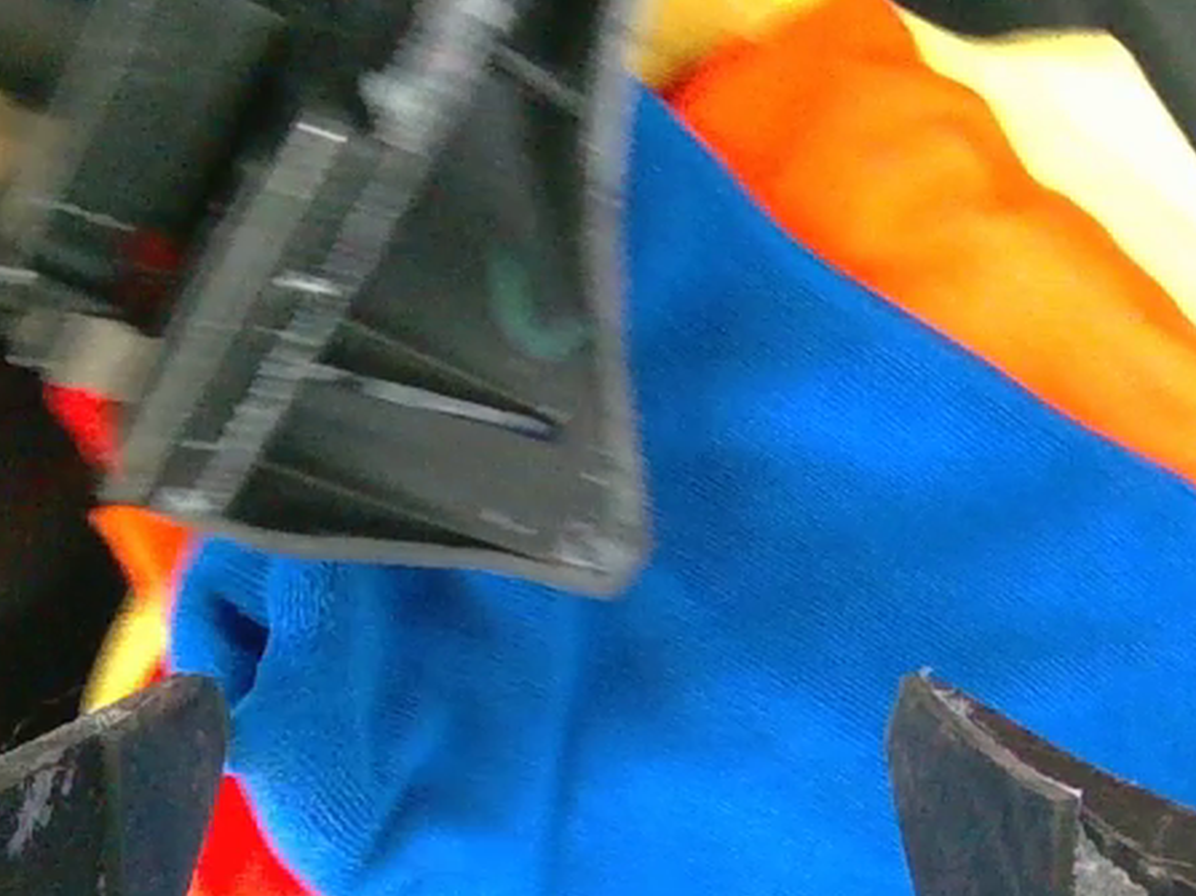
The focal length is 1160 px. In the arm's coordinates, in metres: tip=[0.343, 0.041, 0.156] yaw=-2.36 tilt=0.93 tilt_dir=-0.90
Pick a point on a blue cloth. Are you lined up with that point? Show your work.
Blue cloth: pixel (565, 776)
Going straight down, the gripper lands at: (520, 685)
Gap right in the image ≈ 0.009 m
Gap up in the image ≈ -0.017 m
Image right, in the arm's axes = (cos(yaw), sin(yaw)) = (cos(-2.36), sin(-2.36)) = (-0.710, -0.704)
Image up, in the arm's axes = (-sin(yaw), cos(yaw)) = (0.704, -0.710)
Move = gap right × image right + gap up × image up = 0.009 × (-0.710, -0.704) + (-0.017) × (0.704, -0.710) = (-0.018, 0.006) m
New position = tip + move = (0.343, 0.041) + (-0.018, 0.006) = (0.325, 0.047) m
Length of the move = √((-0.018)² + 0.006²) = 0.019 m
Lined up (within 0.02 m)? 0.019 < 0.02, so yes
